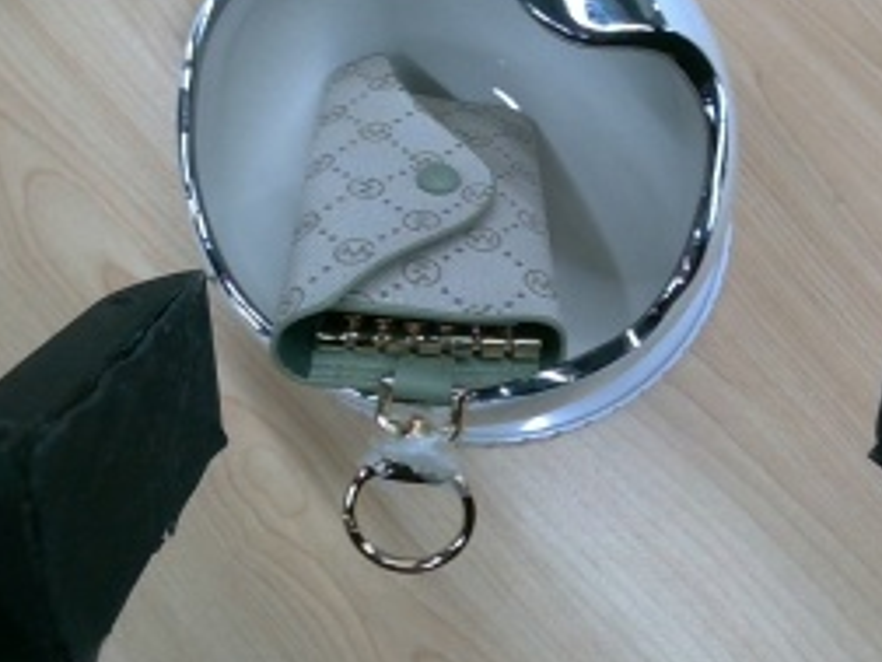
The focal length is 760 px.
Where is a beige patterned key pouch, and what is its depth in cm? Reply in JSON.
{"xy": [418, 313], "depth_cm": 16.1}
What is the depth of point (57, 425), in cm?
6.2
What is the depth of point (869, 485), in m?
0.250
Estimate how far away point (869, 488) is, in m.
0.250
